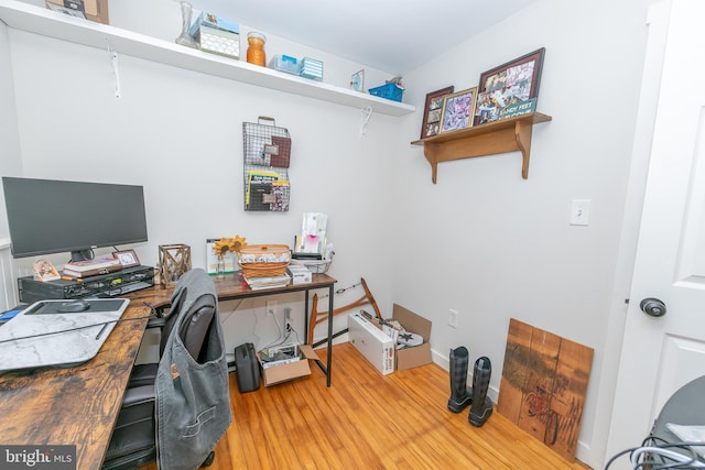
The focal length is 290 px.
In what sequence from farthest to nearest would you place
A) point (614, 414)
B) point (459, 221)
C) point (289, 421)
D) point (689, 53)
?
point (459, 221)
point (289, 421)
point (614, 414)
point (689, 53)

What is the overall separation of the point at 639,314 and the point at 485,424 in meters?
1.02

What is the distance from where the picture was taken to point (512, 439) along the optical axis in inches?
63.4

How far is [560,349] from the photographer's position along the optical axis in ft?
5.13

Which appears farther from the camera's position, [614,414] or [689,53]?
[614,414]

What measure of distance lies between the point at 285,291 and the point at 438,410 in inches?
48.7

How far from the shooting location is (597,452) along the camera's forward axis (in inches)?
55.9

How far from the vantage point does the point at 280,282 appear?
1822mm

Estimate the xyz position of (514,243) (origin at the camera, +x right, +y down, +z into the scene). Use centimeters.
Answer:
(101, 5, 179)

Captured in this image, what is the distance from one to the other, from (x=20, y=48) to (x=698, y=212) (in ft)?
10.2

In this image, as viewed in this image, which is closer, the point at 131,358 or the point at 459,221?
the point at 131,358

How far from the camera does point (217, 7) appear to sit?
5.85 ft

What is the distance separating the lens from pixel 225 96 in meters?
1.95

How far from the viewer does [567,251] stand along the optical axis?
1.55 meters

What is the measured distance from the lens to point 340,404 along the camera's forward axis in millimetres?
1864

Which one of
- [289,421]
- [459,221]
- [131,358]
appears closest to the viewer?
[131,358]

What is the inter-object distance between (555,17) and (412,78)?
1.12 metres

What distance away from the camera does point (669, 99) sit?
1.15 metres

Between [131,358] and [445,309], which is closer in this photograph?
[131,358]

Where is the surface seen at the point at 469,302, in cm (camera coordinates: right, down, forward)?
(84, 48, 206)

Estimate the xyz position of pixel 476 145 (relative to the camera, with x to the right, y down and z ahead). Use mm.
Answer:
(839, -604, 1957)

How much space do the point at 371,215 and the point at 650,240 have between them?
1.81 meters

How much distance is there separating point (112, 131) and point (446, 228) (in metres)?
2.26
